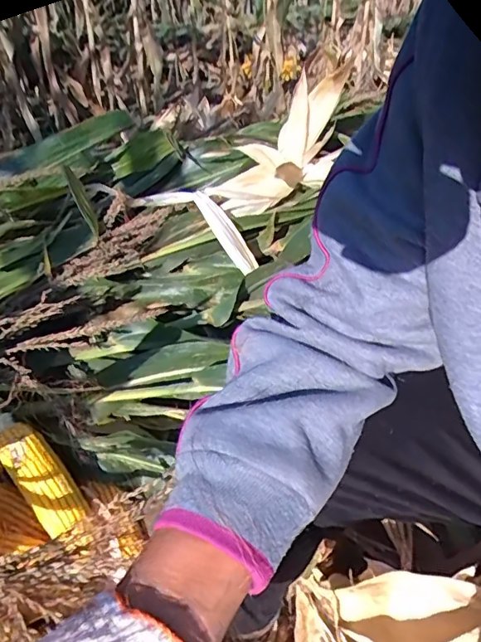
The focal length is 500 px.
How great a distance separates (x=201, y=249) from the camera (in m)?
0.970

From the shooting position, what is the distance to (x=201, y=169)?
110.8 cm

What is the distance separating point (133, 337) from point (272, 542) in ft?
2.058

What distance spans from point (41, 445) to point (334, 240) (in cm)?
55.6

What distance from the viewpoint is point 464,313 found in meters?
0.247

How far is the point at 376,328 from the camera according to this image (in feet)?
0.967

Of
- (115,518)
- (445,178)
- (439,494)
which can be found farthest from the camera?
(115,518)

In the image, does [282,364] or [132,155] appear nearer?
[282,364]

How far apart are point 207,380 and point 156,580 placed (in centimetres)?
52.7

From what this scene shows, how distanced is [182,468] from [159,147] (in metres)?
0.948

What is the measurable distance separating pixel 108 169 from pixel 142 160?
0.340 feet

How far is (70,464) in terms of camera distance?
0.727 meters

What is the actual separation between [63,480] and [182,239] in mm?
491

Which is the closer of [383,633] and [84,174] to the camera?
[383,633]

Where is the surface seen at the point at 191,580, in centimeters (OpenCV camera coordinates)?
(-2.4, 12.5, 24.1)

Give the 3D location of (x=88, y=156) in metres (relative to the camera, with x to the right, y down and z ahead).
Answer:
(-0.341, -0.369, 1.121)

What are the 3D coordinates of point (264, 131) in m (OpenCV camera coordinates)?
(0.053, -0.428, 1.130)

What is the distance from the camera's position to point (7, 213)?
3.066ft

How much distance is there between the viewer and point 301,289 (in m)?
0.316

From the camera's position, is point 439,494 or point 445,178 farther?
point 439,494

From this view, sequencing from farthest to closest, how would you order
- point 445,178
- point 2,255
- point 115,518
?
point 2,255 → point 115,518 → point 445,178

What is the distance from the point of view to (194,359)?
2.703 ft

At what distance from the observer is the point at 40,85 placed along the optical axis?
8.300 feet
